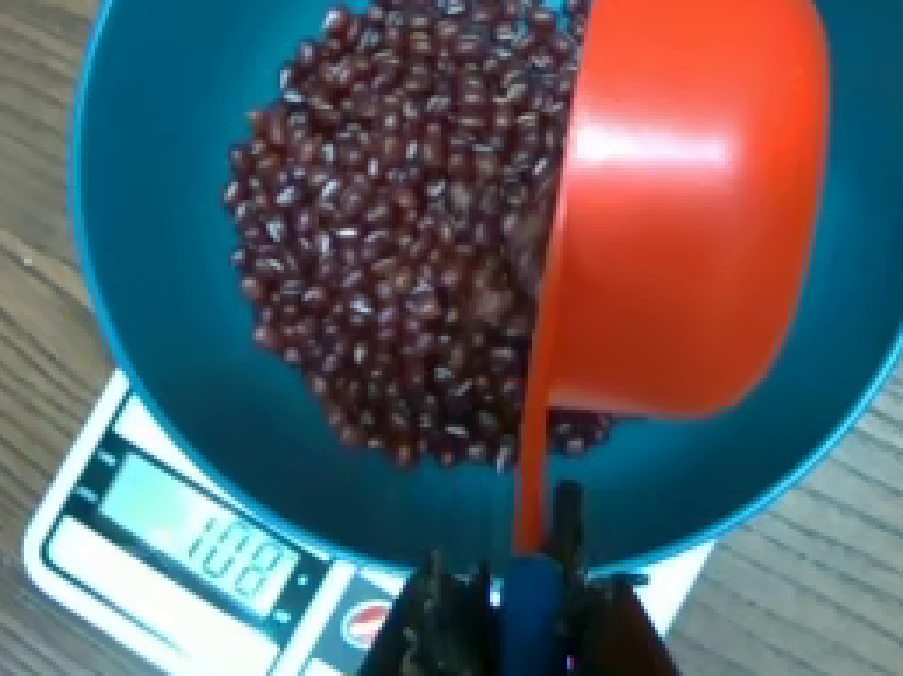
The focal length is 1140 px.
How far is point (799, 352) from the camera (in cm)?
24.2
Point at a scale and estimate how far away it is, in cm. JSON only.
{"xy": [250, 611], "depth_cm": 28.3}
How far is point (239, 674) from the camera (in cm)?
28.0
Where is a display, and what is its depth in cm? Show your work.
Location: (169, 516)
Opposite edges: (113, 484), (280, 586)
Size in pixels = √((280 - 113)² + (586 - 484)²) = 196 px
True size ≈ 5.0 cm
Depth = focal length · true size / size in pixels = 1140 · 5.0 / 196 = 29.1 cm
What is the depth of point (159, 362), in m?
0.218
